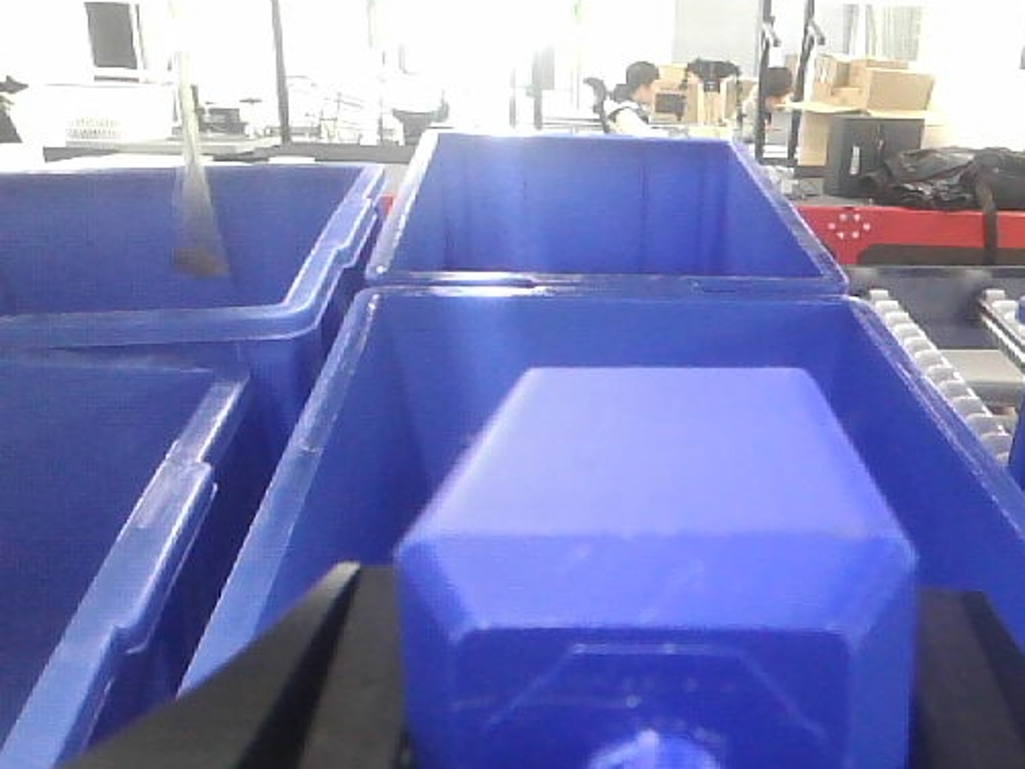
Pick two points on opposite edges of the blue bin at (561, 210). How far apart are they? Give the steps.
Physical size ≈ 33.9 cm
Edge pixels: (393, 206), (798, 218)
Size in the image = √((798 - 393)² + (218 - 206)²) = 405 px
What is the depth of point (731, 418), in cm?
11.1
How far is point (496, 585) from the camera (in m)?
0.078
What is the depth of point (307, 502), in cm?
45.3
